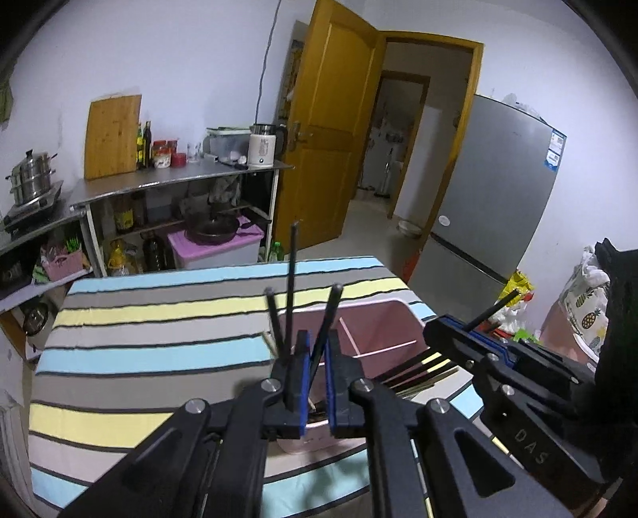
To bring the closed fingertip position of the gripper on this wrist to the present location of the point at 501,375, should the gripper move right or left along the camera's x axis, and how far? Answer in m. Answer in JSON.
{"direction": "right", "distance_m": 0.087}

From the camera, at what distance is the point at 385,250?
2.30 m

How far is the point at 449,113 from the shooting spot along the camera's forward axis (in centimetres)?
202.8

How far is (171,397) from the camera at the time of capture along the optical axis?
0.23 m

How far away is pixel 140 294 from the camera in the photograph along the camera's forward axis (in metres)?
0.37

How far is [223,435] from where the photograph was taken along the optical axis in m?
0.06

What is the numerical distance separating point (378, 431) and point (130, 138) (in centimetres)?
146.7

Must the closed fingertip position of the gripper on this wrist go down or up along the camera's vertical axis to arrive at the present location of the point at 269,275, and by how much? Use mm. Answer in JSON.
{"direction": "up", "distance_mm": 32}

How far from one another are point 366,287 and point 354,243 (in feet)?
6.01

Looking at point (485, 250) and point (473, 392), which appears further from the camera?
point (485, 250)

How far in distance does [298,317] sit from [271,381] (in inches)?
5.55

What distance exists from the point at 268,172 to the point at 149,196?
0.76 m

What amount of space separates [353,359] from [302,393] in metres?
0.03

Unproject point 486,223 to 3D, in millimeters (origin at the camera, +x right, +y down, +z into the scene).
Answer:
(780, -229, 911)

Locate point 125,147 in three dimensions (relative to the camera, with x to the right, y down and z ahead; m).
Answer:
(-0.992, -0.655, 0.853)

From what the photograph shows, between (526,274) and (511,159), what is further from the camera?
(526,274)

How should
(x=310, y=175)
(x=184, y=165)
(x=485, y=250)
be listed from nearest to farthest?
(x=485, y=250)
(x=184, y=165)
(x=310, y=175)

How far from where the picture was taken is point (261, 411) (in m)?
0.07

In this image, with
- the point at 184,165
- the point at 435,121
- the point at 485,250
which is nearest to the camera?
the point at 485,250

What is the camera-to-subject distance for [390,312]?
0.26 m

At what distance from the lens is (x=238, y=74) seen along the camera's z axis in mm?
1106

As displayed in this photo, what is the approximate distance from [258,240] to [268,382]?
4.632 feet

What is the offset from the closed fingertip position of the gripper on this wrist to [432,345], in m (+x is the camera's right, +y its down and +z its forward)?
(0.069, 0.008, -0.002)

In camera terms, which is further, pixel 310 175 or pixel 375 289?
pixel 310 175

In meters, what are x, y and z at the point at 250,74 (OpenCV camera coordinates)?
(-0.424, -1.295, 1.157)

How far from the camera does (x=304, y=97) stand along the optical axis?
1200 mm

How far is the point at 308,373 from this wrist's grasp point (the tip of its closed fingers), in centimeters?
4.4
